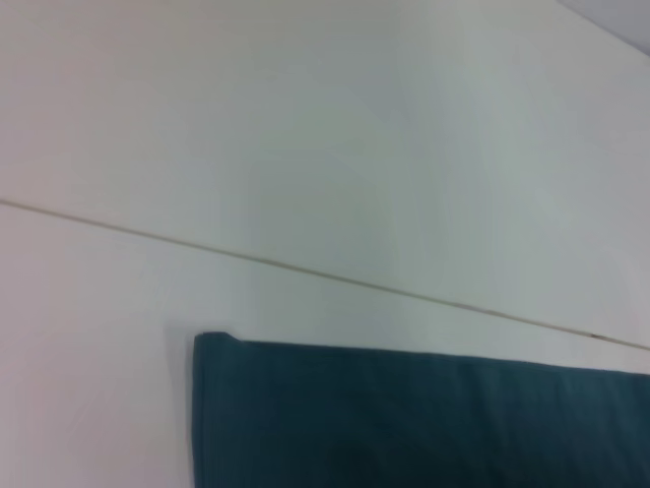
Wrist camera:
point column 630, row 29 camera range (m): 0.97
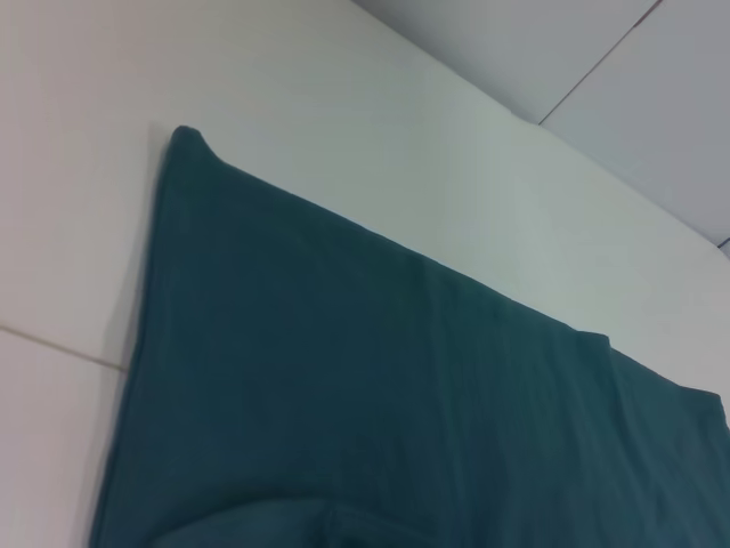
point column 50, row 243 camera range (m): 0.31
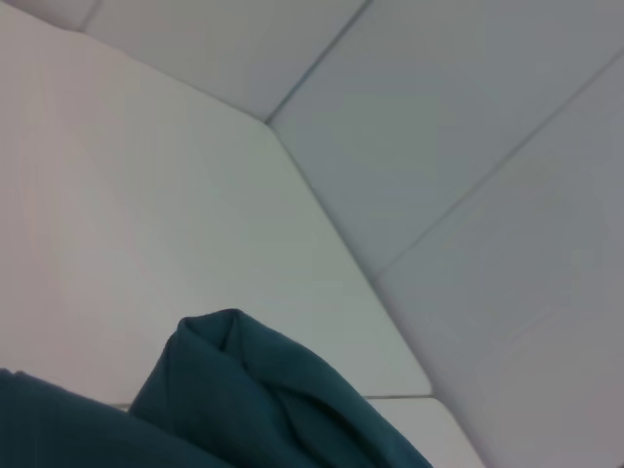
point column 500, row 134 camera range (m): 0.82
